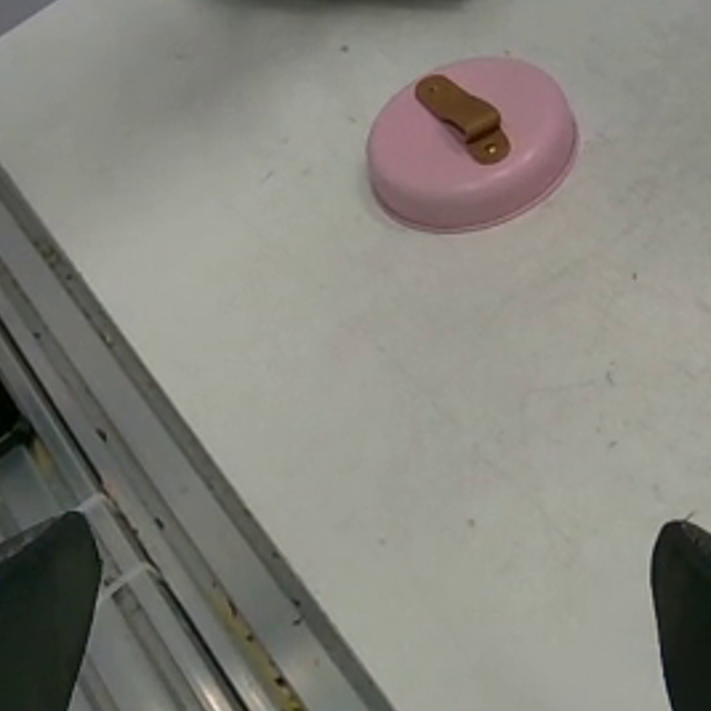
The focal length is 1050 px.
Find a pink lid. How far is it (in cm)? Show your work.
Position in the image: (472, 145)
Edges: (370, 178), (572, 111)
Size in the image = √((572 − 370)² + (178 − 111)²) = 213 px
Actual size ≈ 10.6 cm
Distance = focal length × actual size ÷ size in the image = 1050 × 10.6 ÷ 213 = 52.3 cm
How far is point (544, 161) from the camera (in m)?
0.507
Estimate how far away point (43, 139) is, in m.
0.671
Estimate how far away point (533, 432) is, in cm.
44.2
